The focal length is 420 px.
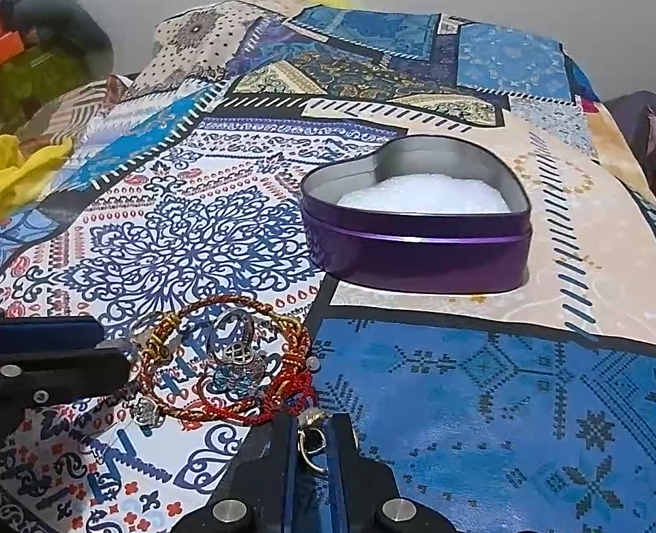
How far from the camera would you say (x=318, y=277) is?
18.7 cm

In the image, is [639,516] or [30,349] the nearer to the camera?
[639,516]

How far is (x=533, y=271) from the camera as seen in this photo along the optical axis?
16.9 cm

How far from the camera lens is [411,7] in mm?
1237

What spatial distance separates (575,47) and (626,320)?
58.98 inches

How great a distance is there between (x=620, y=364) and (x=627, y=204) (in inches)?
5.66

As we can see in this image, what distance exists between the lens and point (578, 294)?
0.154m

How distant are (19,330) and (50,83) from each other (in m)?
1.724

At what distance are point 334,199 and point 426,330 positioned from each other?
3.01 inches

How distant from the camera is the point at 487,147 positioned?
27.4 cm

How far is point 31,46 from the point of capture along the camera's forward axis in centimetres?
116.8

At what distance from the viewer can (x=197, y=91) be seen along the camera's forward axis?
0.372 meters

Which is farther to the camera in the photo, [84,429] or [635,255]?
[635,255]

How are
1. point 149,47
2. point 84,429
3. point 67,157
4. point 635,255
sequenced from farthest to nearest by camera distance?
point 149,47 → point 67,157 → point 635,255 → point 84,429

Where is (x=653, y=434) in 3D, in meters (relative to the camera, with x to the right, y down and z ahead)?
(0.107, 0.049, 0.100)

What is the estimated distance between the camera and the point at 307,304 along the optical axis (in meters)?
0.175

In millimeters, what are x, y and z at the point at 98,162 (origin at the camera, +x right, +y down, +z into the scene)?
(-174, -85, 289)

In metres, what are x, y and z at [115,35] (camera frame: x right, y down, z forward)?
(-0.862, -1.011, 1.443)

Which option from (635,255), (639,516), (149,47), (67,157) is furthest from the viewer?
(149,47)

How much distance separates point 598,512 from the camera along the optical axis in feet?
0.283

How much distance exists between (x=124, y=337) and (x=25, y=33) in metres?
1.684

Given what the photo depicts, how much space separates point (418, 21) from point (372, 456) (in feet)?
2.823

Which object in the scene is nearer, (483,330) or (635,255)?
(483,330)
